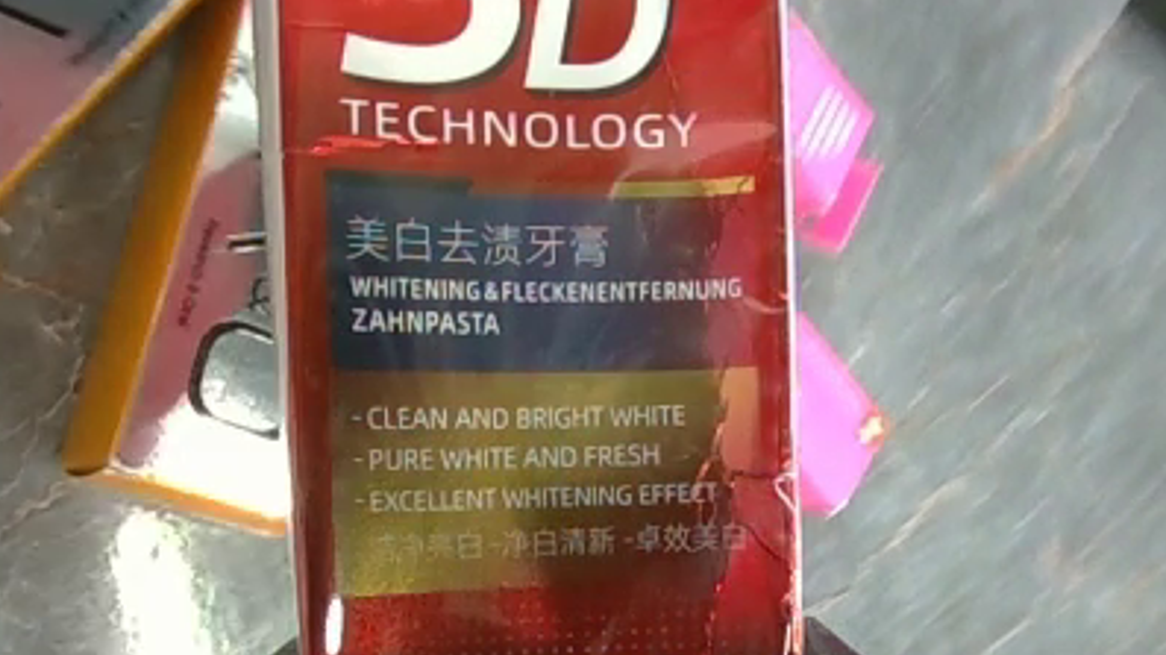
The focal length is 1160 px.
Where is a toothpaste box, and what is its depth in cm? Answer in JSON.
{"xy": [518, 16], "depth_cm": 11.5}
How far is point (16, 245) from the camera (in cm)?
25.6
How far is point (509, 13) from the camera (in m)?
0.115
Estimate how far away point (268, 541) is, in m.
0.291
